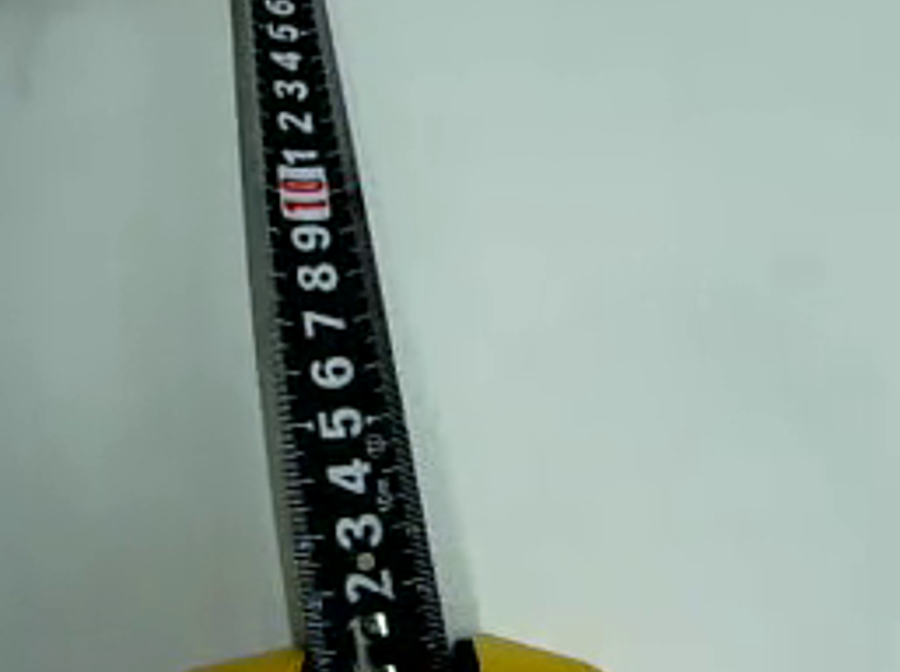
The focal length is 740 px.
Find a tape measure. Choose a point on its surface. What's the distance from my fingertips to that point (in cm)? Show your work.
Where the fingertips would meet: at (407, 616), depth ≈ 12.5 cm
Tape measure: at (372, 635), depth ≈ 10.7 cm
Forward = object depth - fingertip depth = 10.7 - 12.5 = -1.8 cm
Right of the fingertips ≈ -0.6 cm
Down from the fingertips ≈ -0.6 cm
Distance = √(forward² + right² + down²) = √((-1.8)² + (-0.6)² + (-0.6)²) = 2.0 cm
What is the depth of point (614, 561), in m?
0.125
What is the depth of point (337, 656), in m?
0.104
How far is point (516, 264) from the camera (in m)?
0.149
